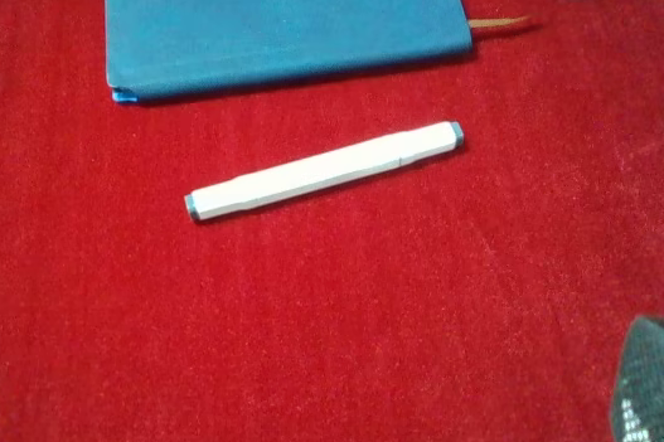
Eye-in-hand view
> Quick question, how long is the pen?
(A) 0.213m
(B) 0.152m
B
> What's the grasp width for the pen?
0.019m
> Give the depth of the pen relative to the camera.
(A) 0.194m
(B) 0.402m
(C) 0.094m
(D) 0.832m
B
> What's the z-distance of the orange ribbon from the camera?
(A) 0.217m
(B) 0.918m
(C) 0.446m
C
